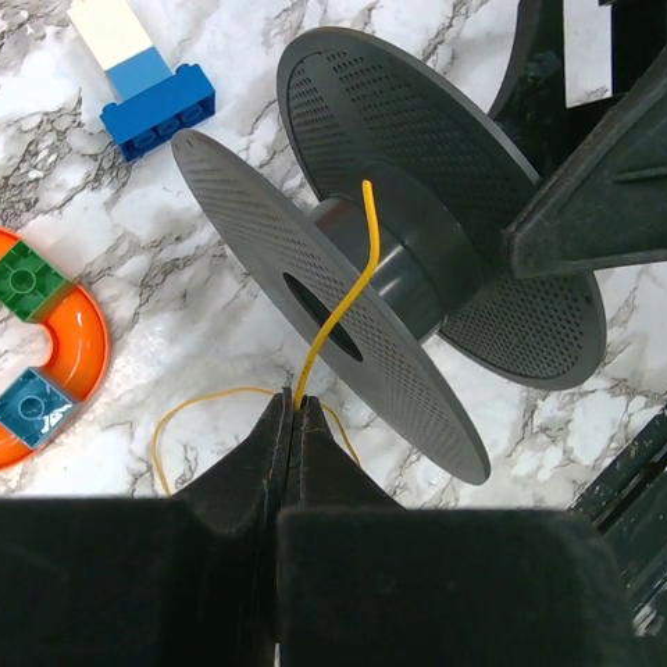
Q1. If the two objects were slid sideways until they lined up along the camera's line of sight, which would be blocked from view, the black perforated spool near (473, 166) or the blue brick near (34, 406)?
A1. the blue brick

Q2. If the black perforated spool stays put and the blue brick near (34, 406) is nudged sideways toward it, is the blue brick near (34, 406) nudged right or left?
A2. right

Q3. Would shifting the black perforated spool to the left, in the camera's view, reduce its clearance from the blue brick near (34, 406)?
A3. yes

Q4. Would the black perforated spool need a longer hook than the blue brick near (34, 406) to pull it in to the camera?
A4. no

